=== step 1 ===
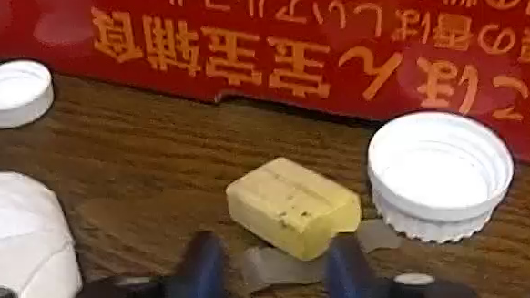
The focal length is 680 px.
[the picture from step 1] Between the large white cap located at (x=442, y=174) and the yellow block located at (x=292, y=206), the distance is 4.2 cm.
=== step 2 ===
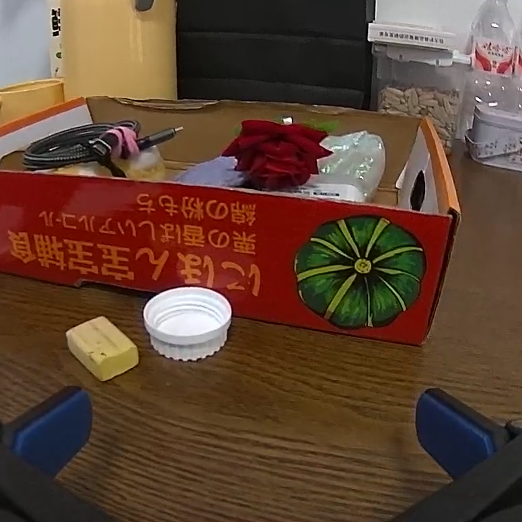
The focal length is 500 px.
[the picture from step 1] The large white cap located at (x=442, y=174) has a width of 4.0 cm.
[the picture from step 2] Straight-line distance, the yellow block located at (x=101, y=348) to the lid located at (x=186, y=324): 3.9 cm.
